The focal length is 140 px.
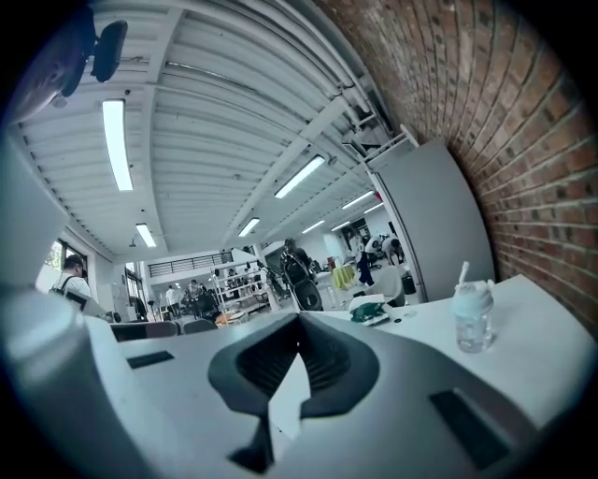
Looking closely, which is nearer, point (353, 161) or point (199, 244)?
point (353, 161)

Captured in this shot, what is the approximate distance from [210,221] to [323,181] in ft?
10.641

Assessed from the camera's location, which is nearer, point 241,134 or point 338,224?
point 241,134

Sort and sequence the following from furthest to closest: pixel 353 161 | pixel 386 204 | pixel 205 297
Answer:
pixel 205 297 → pixel 353 161 → pixel 386 204

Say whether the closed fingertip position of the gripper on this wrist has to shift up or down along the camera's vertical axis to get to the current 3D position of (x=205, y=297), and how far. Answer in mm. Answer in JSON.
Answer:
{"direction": "down", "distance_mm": 1769}

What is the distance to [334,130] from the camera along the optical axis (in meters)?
2.019

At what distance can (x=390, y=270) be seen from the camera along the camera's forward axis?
3.653ft

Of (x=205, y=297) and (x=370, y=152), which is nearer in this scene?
(x=370, y=152)

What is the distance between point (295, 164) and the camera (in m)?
2.606

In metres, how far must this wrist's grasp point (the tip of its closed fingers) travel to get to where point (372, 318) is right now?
0.548

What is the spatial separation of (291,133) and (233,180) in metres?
1.371

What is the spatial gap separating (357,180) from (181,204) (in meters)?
4.573

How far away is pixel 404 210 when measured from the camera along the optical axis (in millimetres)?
806

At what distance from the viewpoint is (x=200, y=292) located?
4070 millimetres

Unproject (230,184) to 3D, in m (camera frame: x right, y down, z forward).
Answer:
(-1.367, -1.108, 2.477)

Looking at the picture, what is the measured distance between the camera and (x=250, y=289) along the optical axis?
4749mm

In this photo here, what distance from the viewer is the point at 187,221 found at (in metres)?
2.917

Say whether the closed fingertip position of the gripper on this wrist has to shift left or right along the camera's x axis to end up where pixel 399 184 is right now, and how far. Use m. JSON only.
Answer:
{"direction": "right", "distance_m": 0.669}

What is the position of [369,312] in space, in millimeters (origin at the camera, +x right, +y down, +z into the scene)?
(280, 289, 508)

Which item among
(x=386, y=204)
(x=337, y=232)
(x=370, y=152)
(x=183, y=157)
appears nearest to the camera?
(x=386, y=204)

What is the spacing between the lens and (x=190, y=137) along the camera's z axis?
1278 millimetres

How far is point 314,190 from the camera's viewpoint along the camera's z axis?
12.946ft

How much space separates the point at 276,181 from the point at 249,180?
0.611 m

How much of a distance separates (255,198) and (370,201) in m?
3.790

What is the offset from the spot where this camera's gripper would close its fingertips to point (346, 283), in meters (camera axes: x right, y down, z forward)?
(1.237, 1.063, 3.549)

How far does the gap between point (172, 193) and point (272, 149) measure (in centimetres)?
193.9

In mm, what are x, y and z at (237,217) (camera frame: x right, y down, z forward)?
(-1703, -657, 3616)
